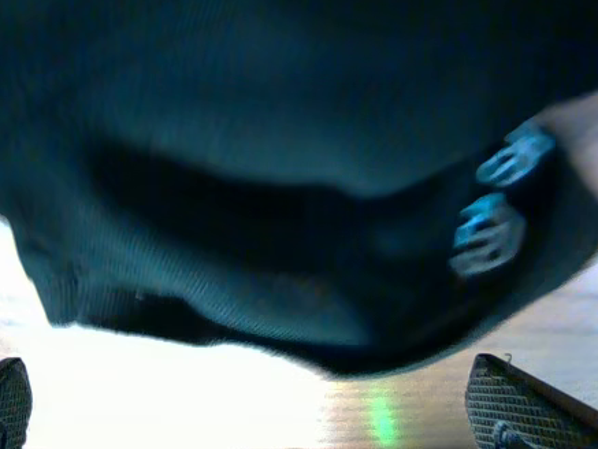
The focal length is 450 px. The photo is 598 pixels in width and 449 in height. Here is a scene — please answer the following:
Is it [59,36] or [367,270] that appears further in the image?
[367,270]

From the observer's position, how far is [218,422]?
178 mm

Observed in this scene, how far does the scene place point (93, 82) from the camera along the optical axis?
0.299ft

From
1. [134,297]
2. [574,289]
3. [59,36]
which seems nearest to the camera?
[59,36]

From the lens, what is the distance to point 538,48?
0.337 ft

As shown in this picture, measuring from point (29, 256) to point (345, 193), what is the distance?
7.9 centimetres

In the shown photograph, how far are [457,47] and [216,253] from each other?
2.72 inches

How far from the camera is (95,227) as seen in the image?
95 mm

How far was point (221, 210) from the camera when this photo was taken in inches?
4.11

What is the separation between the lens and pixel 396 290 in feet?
0.378

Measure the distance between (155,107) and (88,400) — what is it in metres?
0.126

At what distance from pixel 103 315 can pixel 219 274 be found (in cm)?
3.8

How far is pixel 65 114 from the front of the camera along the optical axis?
9.1cm

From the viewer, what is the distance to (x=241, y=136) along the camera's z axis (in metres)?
0.098

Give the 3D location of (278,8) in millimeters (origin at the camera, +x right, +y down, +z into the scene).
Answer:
(-4, -44, 91)

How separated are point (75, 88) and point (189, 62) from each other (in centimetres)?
2.5

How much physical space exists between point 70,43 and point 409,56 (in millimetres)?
72

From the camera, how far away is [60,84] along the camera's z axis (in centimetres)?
9.0

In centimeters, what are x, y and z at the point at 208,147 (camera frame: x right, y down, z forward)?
(-2.0, -1.7, 9.9)

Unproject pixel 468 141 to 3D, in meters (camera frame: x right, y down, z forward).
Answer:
(0.038, -0.019, 0.107)

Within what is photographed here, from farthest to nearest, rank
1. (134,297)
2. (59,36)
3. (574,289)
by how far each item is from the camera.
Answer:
(574,289), (134,297), (59,36)

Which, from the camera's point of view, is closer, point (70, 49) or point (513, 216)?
point (70, 49)

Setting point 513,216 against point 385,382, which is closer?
point 513,216
